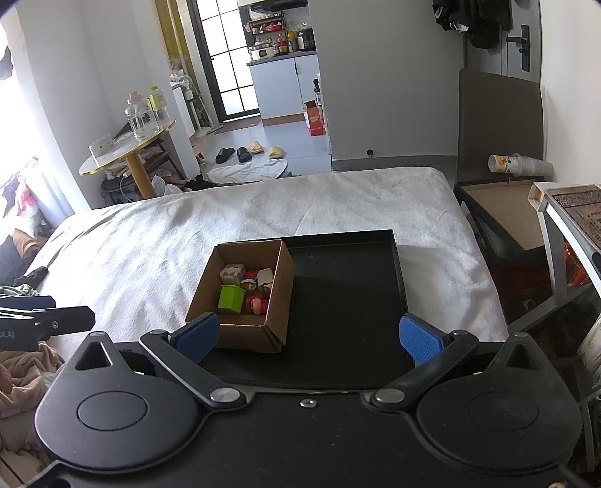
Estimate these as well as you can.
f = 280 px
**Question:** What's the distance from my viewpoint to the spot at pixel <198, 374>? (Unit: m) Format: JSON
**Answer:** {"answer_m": 0.064}

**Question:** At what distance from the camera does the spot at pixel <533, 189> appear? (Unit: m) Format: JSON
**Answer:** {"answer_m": 0.368}

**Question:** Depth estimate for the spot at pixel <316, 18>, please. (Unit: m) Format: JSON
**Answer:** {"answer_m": 1.223}

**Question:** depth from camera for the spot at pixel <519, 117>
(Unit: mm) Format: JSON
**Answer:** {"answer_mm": 726}

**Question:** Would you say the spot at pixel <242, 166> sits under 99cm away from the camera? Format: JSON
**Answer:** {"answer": false}

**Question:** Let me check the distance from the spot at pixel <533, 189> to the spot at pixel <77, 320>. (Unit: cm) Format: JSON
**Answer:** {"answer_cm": 70.5}

